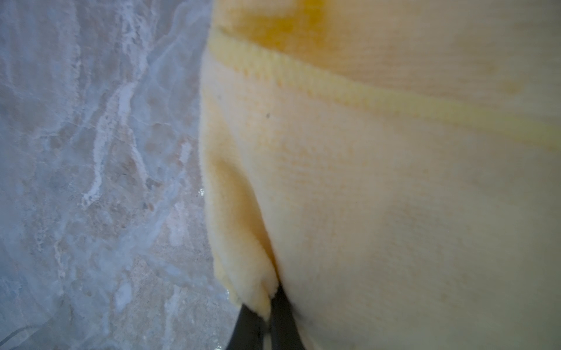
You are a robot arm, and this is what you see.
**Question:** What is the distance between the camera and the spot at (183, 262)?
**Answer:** The camera is 12.1 centimetres from the spot at (183, 262).

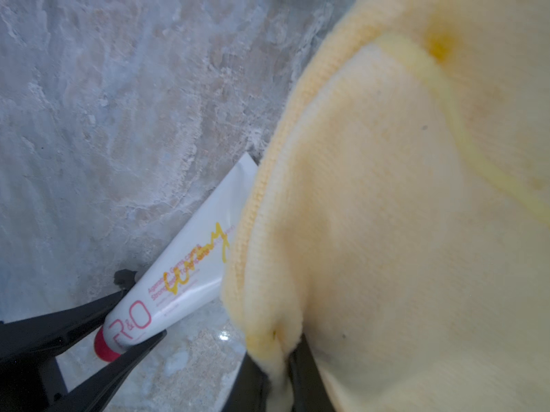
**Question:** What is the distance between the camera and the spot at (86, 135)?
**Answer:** The camera is 16.2 centimetres from the spot at (86, 135).

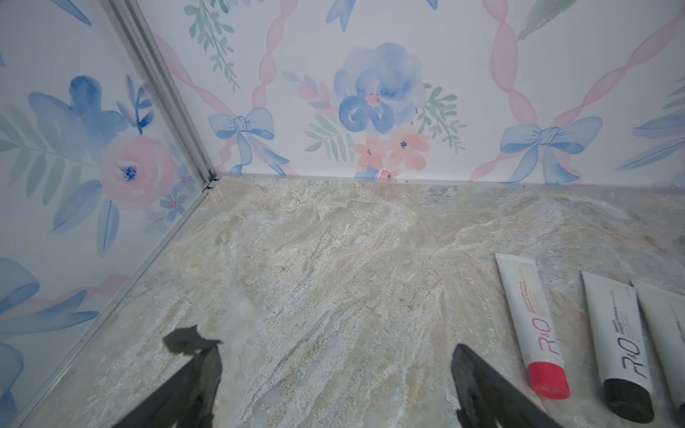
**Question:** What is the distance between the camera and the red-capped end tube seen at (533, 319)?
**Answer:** The camera is 25.7 centimetres from the red-capped end tube seen at (533, 319).

